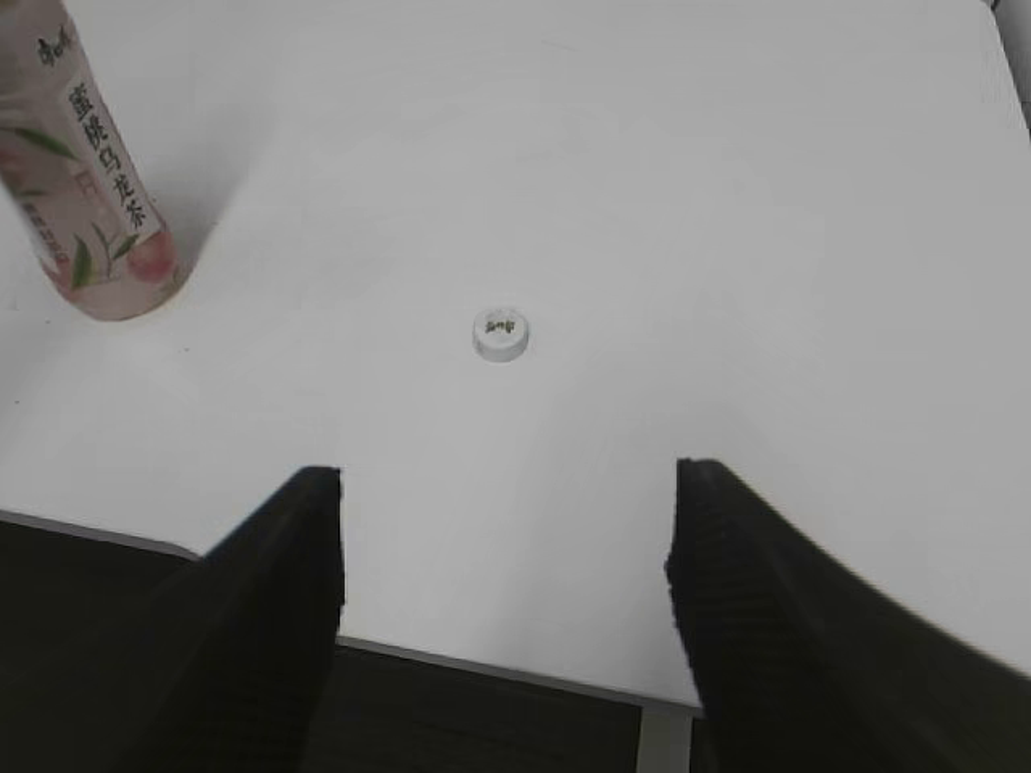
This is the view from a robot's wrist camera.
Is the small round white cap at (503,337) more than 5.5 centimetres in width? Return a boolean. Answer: false
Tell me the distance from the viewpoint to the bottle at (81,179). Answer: about 36.7 centimetres
